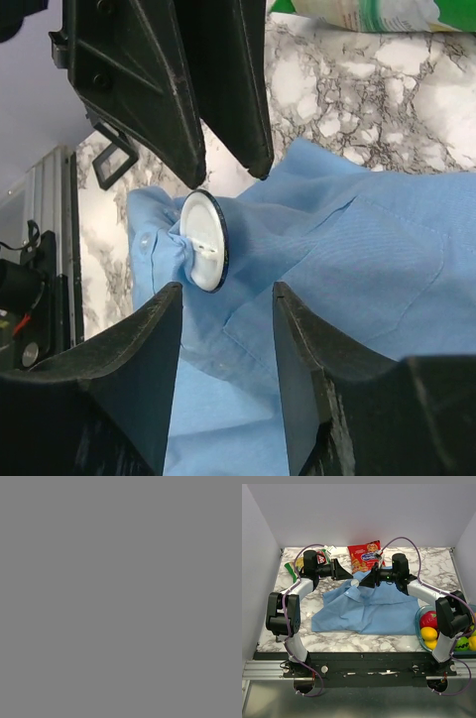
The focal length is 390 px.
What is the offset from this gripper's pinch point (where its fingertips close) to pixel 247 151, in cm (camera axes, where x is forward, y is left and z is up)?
(1.7, -0.8, 5.7)

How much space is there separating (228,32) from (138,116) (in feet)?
0.167

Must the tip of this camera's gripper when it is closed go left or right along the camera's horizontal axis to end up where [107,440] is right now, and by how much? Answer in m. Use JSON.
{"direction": "left", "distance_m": 0.019}

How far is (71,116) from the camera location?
667 mm

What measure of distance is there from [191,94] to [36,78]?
1.901ft

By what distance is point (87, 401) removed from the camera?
0.060m

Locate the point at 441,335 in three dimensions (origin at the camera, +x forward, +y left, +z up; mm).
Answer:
(192, -102, -49)

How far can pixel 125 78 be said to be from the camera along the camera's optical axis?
0.167 m

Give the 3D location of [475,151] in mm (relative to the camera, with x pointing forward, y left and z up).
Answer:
(303, -188, 68)

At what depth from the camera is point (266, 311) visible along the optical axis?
0.599 feet

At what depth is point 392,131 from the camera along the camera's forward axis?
13.82 inches

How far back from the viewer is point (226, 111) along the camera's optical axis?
0.171 m

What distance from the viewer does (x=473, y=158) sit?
0.993ft

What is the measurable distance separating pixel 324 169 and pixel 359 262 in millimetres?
197

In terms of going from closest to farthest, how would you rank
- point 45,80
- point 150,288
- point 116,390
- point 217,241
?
point 116,390 < point 217,241 < point 150,288 < point 45,80

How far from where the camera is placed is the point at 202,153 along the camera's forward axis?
0.469ft

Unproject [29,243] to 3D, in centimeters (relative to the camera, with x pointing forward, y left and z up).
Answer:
(58.5, 31.2, -0.8)

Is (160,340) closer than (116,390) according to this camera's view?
No

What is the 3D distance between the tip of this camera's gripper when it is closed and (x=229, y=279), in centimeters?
2.8

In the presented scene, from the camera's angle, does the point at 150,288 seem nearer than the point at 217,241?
No

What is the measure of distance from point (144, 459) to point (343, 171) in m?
0.298

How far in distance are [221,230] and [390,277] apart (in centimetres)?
8.5

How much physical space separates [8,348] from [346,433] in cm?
58.6

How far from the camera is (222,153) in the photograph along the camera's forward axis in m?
0.460

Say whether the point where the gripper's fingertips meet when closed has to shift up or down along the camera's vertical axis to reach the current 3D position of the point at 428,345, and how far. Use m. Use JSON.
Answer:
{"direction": "down", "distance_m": 0.033}

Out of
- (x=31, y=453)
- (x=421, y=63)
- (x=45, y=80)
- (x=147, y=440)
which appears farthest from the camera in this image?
(x=45, y=80)

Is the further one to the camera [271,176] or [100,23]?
[271,176]
